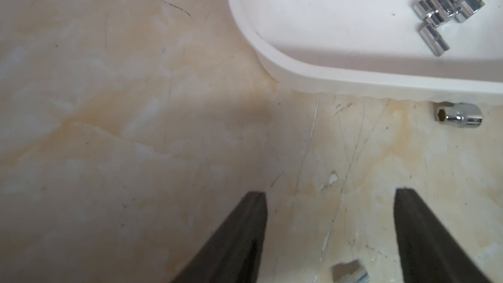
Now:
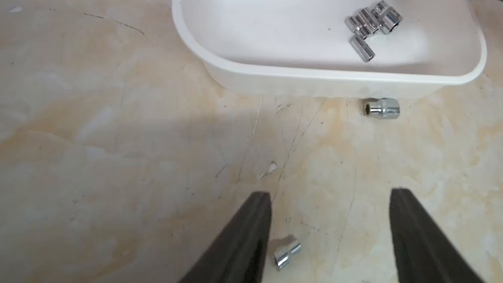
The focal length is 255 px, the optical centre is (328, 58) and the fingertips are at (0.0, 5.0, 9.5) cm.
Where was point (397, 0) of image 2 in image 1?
out of view
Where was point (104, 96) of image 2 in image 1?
[151, 86]
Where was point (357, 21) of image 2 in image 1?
[428, 6]
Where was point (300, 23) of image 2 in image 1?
[360, 7]
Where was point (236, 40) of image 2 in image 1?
[289, 25]
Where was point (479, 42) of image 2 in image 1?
out of view
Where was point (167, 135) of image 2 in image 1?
[217, 134]
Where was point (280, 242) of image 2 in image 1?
[344, 269]
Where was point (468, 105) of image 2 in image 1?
out of view
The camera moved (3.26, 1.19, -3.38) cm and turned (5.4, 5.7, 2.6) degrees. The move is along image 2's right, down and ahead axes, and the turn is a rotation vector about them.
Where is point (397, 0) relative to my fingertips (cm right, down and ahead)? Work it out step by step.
Match in image 1: out of view, so can't triangulate
Depth: about 30.9 cm
Right of the camera: about 8.3 cm
Down from the camera: about -6.6 cm
From the fingertips = (right, down, depth) - fingertips = (8.3, -6.6, 30.9) - (0.0, 5.0, 9.5) = (8.3, -11.6, 21.4) cm
Between the fingers? no
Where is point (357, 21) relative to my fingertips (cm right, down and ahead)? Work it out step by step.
Match in image 1: (428, 6)
Lens distortion: small
Without the rotation = (428, 6) rotated by (-5.4, -5.7, -2.6) degrees = (397, 28)
Parallax in x = 397 - 357 = 40 px
Pixels from centre = 397 - 328 = 69 px
Depth = (focal length * move right - pixels from centre * move ahead) / parallax = (255 * 3.26 - 69 * (-3.38)) / 40 = (831.3 - (-233.22)) / 40 = 1064.52 / 40 = 26.6 cm
Right of the camera: about 2.9 cm
Down from the camera: about -3.7 cm
From the fingertips = (right, down, depth) - fingertips = (2.9, -3.7, 26.6) - (0.0, 5.0, 9.5) = (2.9, -8.7, 17.1) cm
Between the fingers? no
